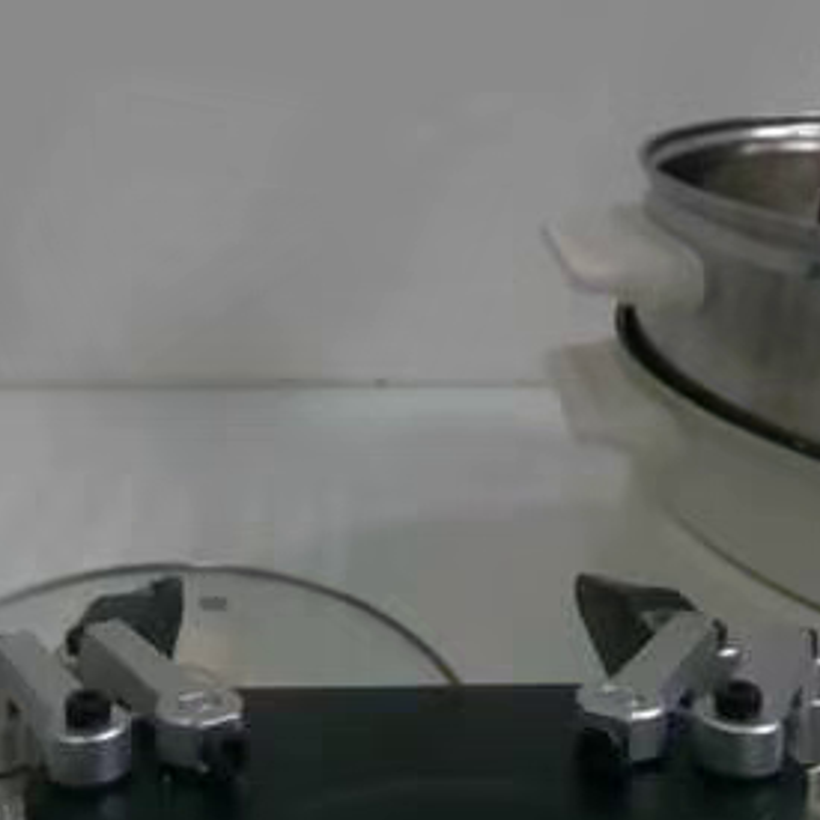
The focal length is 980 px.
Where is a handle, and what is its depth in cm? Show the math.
Pixel: (624, 257)
Endpoints: (566, 273), (692, 252)
Size in pixels = sqrt((692 - 566)^2 + (273 - 252)^2) = 128 px
Actual size: about 4.5 cm
Depth = focal length * actual size / size in pixels = 980 * 4.5 / 128 = 34.5 cm
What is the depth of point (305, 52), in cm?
64.1
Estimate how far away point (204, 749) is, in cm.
15.6
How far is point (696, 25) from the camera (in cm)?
63.1
